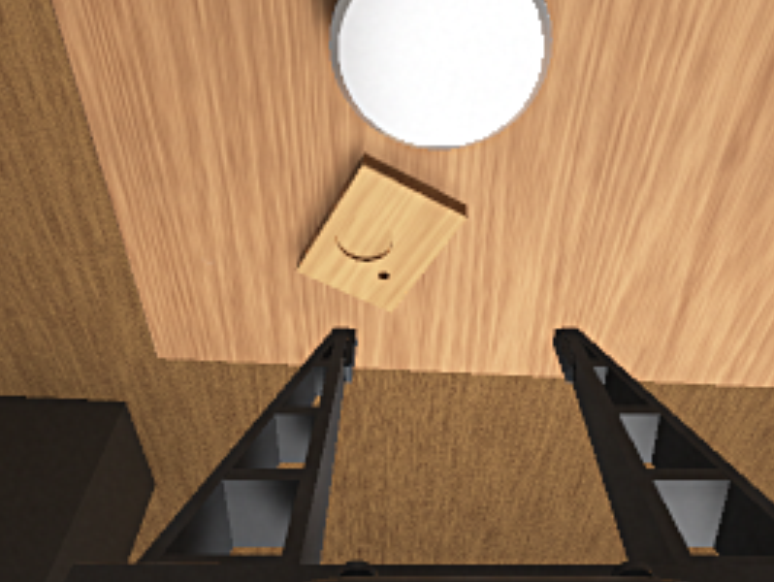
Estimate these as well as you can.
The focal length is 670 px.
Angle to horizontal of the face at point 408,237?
2 deg.
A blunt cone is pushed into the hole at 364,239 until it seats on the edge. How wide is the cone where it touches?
1.2 inches.
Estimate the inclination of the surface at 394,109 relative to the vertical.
90 deg.
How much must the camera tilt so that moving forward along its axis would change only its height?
42 deg.
